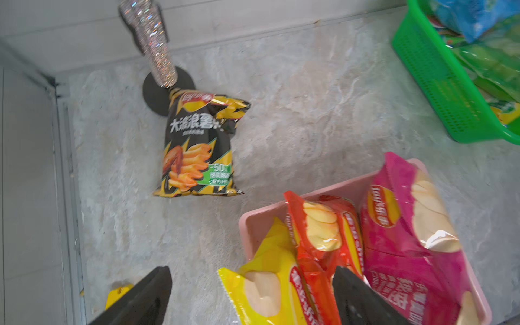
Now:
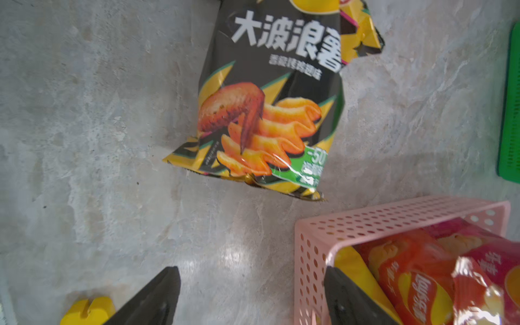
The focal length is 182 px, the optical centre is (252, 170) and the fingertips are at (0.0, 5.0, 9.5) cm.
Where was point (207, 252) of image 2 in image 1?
[187, 249]
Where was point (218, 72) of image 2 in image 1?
[167, 146]
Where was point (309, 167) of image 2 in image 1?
[214, 174]
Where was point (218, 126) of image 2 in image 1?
[168, 168]
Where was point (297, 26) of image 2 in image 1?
[189, 118]
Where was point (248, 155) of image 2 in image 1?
[181, 176]
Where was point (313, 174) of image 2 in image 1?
[218, 177]
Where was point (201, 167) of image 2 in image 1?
[165, 192]
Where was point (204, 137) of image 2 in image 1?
[163, 175]
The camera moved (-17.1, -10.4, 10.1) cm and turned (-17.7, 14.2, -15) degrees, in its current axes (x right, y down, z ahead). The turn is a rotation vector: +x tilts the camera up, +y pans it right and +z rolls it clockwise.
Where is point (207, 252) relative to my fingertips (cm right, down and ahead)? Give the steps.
Match in image 1: (187, 249)
Lens distortion: small
Without the rotation = (187, 249) rotated by (17.7, -14.2, 15) degrees = (124, 169)
Shift in x = 124 - 207 = -83 px
Pixels from centre = 124 - 252 = -128 px
Depth = (focal length · move right - pixels from centre · move ahead) / shift = (182 · (-17.1) - (-128) · 10.1) / (-83) = (-3112.2 - (-1292.8)) / (-83) = -1819.4 / (-83) = 21.9 cm
Right of the camera ≈ -5.5 cm
Down from the camera ≈ 9.2 cm
Offset = (right, down, depth) - fingertips = (-5.5, 9.2, 21.9) - (0.0, 5.0, 9.5) = (-5.5, 4.2, 12.4) cm
Is that point where the fingertips would close? no
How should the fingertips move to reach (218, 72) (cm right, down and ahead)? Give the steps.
Match in image 1: (167, 146)
Lens distortion: small
Without the rotation = (167, 146) rotated by (17.7, -14.2, 15) degrees = (108, 38)
Shift in x = 108 - 218 = -110 px
Pixels from centre = 108 - 252 = -144 px
Depth = (focal length · move right - pixels from centre · move ahead) / shift = (182 · (-17.1) - (-144) · 10.1) / (-110) = (-3112.2 - (-1454.4)) / (-110) = -1657.8 / (-110) = 15.1 cm
Right of the camera ≈ -2.8 cm
Down from the camera ≈ -7.6 cm
Offset = (right, down, depth) - fingertips = (-2.8, -7.6, 15.1) - (0.0, 5.0, 9.5) = (-2.8, -12.6, 5.6) cm
Is that point where the fingertips would close? no
